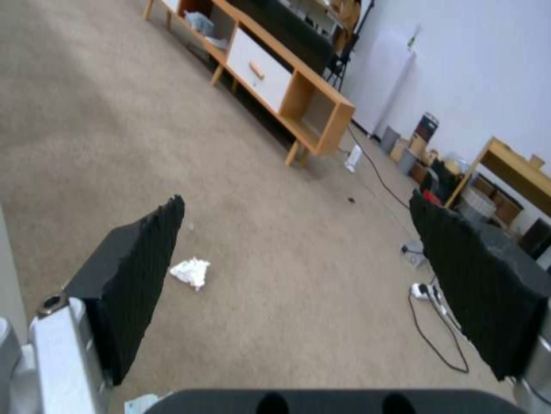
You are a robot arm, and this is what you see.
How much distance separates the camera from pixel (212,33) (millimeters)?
roughly 1964 millimeters
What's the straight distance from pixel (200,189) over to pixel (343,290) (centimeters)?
roughly 61.8 centimeters
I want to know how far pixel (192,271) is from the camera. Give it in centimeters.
roughly 72.6 centimeters
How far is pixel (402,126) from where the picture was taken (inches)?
roughly 157.8 inches
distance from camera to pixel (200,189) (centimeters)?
roughly 102.6 centimeters
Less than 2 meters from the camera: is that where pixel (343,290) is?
yes
